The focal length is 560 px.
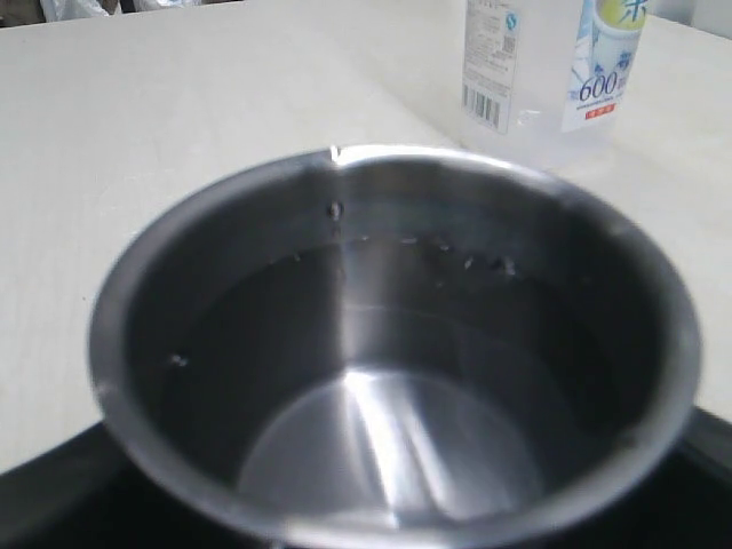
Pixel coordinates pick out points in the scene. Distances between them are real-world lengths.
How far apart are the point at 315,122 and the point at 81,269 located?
0.15 meters

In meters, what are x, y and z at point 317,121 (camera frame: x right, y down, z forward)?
(-0.026, -0.070, 0.305)

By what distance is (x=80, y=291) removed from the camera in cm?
19.4

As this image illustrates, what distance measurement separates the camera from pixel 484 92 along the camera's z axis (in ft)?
0.81

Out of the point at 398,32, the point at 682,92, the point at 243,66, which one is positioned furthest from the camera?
the point at 398,32

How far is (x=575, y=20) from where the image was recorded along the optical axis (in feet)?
0.69

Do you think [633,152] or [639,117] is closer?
[633,152]

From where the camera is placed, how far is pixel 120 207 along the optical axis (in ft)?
0.78

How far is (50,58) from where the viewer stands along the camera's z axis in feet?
1.30

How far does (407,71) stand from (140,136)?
173 millimetres

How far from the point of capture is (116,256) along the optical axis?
20.9cm

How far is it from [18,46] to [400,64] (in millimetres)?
282

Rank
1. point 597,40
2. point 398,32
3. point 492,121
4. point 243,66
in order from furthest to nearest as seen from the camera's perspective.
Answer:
point 398,32
point 243,66
point 492,121
point 597,40

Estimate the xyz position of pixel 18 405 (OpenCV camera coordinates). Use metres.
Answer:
(-0.095, 0.042, 0.156)

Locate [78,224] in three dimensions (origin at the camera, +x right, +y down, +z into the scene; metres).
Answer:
(-0.114, -0.011, 0.227)

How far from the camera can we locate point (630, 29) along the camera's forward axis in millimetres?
222

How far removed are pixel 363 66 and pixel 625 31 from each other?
0.19 m

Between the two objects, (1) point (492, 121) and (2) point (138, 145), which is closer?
(1) point (492, 121)

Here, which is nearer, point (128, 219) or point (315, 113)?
point (128, 219)

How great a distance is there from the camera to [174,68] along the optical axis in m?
0.38

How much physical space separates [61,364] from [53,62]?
30.0cm

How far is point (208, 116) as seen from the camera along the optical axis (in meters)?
0.31

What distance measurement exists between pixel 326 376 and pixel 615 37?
0.18m
